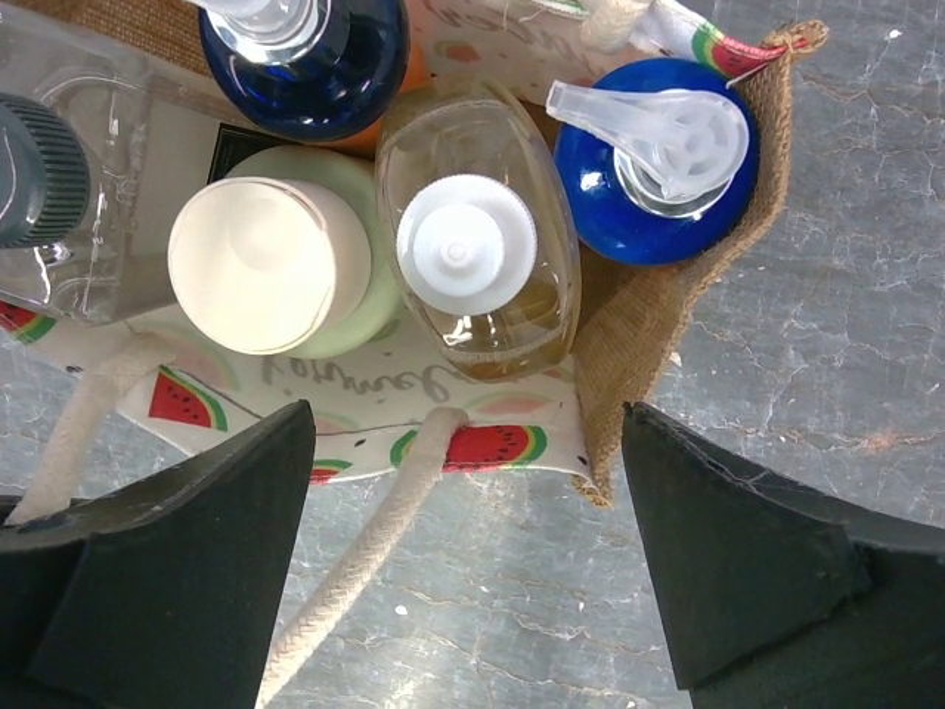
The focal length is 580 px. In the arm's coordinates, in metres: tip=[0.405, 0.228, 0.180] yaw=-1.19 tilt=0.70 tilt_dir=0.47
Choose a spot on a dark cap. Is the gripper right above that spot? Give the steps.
Dark cap: at (45, 166)
Going straight down, the gripper lands at: (478, 372)
Offset right in the image ~ -0.093 m
Offset up in the image ~ 0.062 m
Image right, in the arm's axes = (cos(yaw), sin(yaw)) = (cos(-1.19), sin(-1.19)) = (0.372, -0.928)
Image up, in the arm's axes = (-sin(yaw), cos(yaw)) = (0.928, 0.372)
Move = offset right * image right + offset up * image up = -0.093 * (0.372, -0.928) + 0.062 * (0.928, 0.372) = (0.023, 0.109) m
New position = tip + move = (0.405, 0.228) + (0.023, 0.109) = (0.428, 0.337) m
Length of the move = sqrt(0.023**2 + 0.109**2) = 0.111 m
Lined up (within 0.02 m)? 0.111 >= 0.02, so no
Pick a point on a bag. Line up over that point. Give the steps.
Bag: at (369, 395)
Going straight down, the gripper lands at: (478, 372)
Offset right in the image ~ -0.039 m
Offset up in the image ~ -0.009 m
Image right, in the arm's axes = (cos(yaw), sin(yaw)) = (cos(-1.19), sin(-1.19)) = (0.372, -0.928)
Image up, in the arm's axes = (-sin(yaw), cos(yaw)) = (0.928, 0.372)
Move = offset right * image right + offset up * image up = -0.039 * (0.372, -0.928) + (-0.009) * (0.928, 0.372) = (-0.023, 0.033) m
New position = tip + move = (0.405, 0.228) + (-0.023, 0.033) = (0.382, 0.261) m
Length of the move = sqrt((-0.023)**2 + 0.033**2) = 0.040 m
Lined up before moving (within 0.02 m)? 0.040 >= 0.02, so no
